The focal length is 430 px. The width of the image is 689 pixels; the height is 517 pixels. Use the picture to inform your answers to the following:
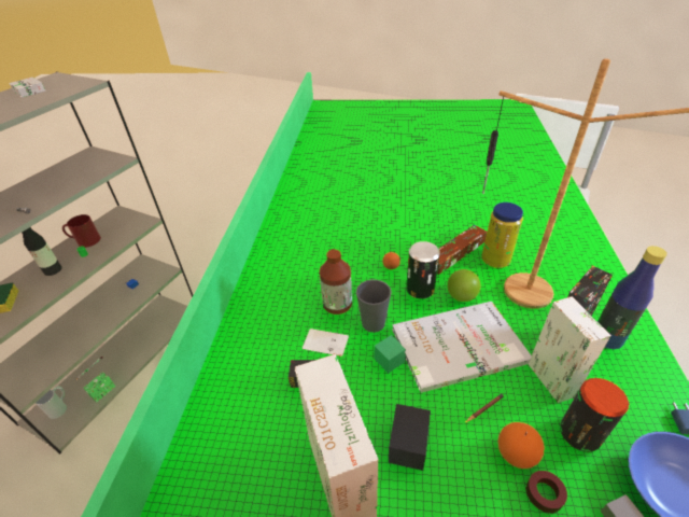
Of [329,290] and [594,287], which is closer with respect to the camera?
[594,287]

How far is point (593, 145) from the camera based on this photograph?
1919mm

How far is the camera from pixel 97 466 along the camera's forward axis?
5.247ft

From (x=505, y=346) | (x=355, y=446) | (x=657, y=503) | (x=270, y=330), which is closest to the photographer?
(x=355, y=446)

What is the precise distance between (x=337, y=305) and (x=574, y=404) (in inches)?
18.78

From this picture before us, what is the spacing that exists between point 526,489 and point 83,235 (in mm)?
1656

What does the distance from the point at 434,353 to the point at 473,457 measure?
0.201 m

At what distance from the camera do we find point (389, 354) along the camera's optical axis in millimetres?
820

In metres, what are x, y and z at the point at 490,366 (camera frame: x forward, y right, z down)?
(0.822, 0.279, 0.207)

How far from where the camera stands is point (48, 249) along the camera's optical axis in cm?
150.9

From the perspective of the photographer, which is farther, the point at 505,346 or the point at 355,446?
the point at 505,346

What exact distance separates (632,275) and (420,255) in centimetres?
38.4

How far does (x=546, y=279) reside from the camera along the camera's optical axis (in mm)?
1015

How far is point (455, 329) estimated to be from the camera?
2.934 feet

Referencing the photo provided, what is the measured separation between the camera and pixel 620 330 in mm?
822

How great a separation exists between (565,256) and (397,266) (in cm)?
42.3

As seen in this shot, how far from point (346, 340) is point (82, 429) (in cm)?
141.5

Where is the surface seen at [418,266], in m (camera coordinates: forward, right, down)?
(0.918, 0.158, 0.017)

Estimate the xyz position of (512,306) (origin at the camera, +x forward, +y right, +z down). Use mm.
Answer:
(956, 375, 107)

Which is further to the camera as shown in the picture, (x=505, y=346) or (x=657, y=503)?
(x=505, y=346)

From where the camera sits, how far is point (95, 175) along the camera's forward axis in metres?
1.516

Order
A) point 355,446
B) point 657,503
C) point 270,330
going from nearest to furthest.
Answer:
point 355,446, point 657,503, point 270,330

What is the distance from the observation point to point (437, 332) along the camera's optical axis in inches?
35.04
